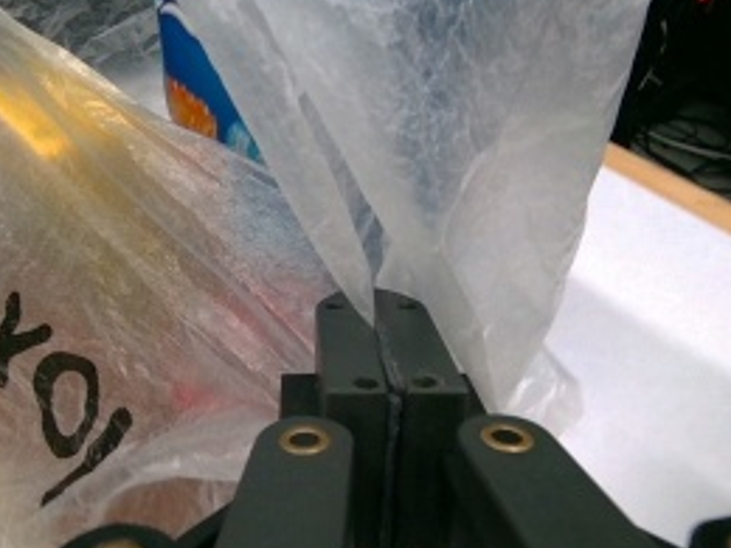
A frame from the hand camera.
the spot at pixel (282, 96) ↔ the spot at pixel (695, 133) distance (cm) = 200
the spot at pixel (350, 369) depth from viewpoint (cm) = 8
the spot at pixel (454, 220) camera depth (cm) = 11
